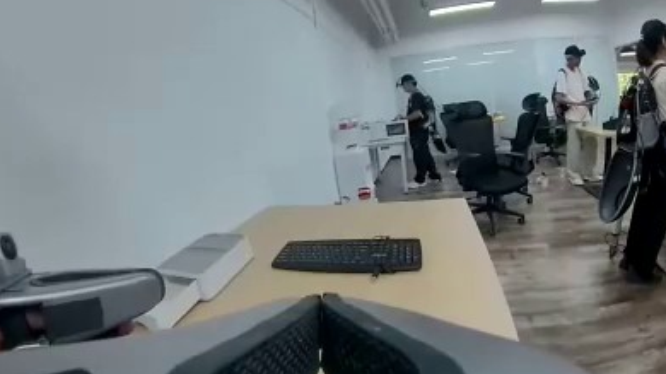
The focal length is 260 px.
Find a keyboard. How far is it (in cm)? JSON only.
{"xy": [349, 258], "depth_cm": 70.1}
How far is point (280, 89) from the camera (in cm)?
161.0
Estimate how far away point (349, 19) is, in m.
3.50
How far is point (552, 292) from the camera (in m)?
1.15
